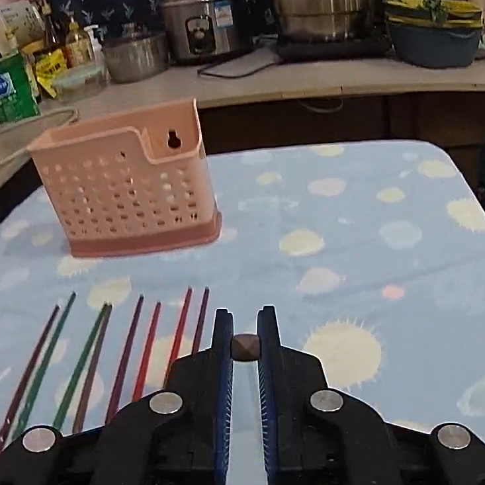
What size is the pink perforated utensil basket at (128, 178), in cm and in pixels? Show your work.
Actual span ~ 16.0 cm
Edges: (109, 115), (140, 253)
Span in pixels = sqrt((140 - 109)**2 + (253 - 115)**2) = 141 px
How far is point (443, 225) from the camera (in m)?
0.399
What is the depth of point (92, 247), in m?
0.459
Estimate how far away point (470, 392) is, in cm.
24.3
